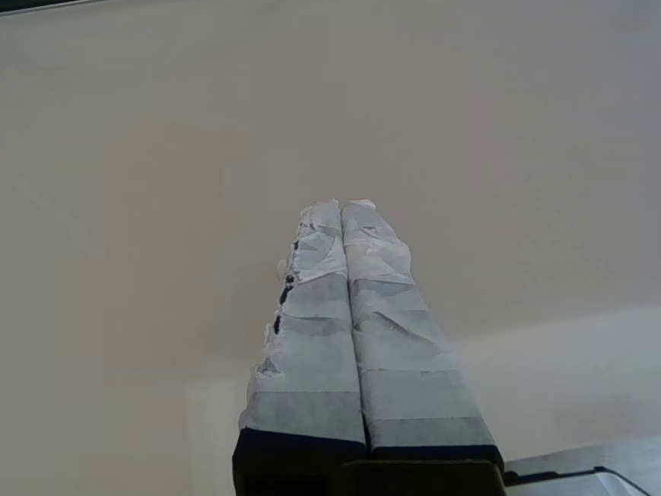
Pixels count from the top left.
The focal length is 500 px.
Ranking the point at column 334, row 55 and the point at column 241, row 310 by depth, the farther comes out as the point at column 334, row 55.
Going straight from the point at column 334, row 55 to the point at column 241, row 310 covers fifteen centimetres.
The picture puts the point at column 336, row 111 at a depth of twenty-five centimetres.
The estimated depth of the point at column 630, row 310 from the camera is twenty centimetres.
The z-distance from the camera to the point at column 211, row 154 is twenty-three centimetres.
